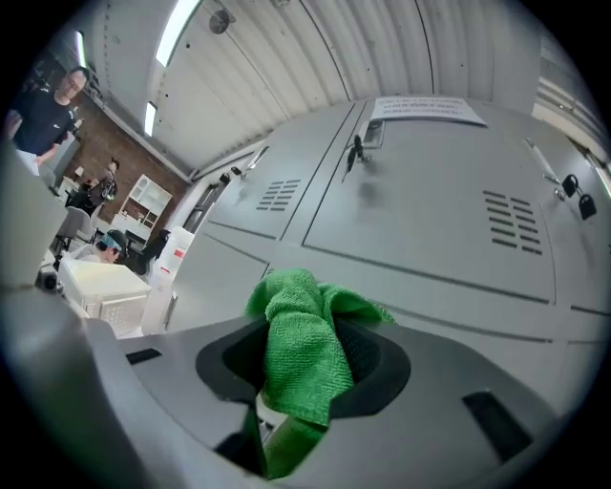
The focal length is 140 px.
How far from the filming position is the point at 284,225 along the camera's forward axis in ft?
0.594

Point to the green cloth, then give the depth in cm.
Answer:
[303,356], 7.1 cm

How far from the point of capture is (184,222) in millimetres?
3034

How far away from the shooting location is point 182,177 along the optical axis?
3340mm

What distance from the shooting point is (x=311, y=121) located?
1.091 ft

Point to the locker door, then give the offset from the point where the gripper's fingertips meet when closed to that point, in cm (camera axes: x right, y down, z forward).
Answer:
(431,209), offset (12.4, -8.3, 0.1)

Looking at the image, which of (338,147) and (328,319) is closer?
(328,319)

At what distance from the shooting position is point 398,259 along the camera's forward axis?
105 millimetres

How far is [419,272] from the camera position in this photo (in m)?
0.093

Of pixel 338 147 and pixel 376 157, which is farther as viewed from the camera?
pixel 338 147

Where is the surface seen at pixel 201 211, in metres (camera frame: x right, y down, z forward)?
(-2.322, -0.682, 2.792)

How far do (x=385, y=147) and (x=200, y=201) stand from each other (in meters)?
4.278

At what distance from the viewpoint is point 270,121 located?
5.059ft

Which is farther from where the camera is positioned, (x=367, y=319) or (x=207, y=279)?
(x=207, y=279)

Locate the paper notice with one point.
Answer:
[426,109]

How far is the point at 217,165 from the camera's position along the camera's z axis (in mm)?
2612

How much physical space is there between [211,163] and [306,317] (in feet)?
13.011

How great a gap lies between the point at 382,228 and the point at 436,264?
0.181 feet

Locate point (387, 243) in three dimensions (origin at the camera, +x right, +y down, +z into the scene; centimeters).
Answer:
(7.1, 0.1, 11.5)

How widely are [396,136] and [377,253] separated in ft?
0.650
